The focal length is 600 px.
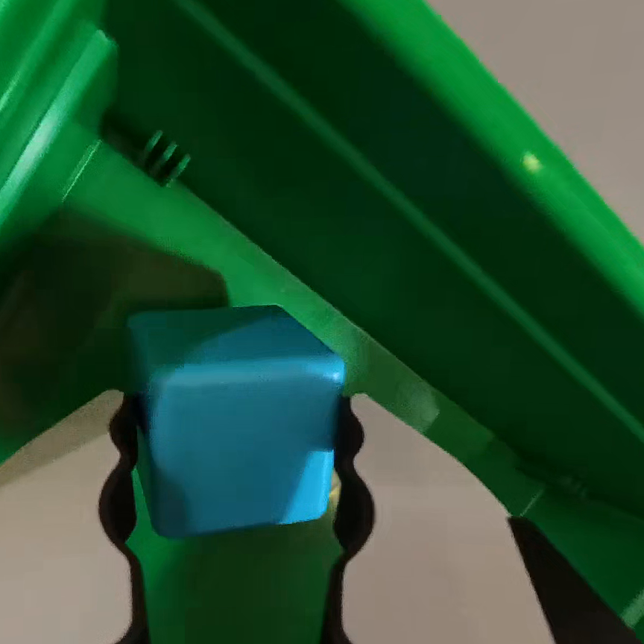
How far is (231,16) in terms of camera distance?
83mm

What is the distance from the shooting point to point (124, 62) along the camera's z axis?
113 millimetres

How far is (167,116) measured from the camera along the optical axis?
125 millimetres

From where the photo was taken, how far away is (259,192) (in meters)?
0.14

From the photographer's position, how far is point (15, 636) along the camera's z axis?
0.205 ft

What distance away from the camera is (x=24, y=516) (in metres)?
0.08

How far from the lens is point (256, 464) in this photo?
0.412 feet

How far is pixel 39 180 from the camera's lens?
113 millimetres

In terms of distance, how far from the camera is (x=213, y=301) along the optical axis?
0.17 metres
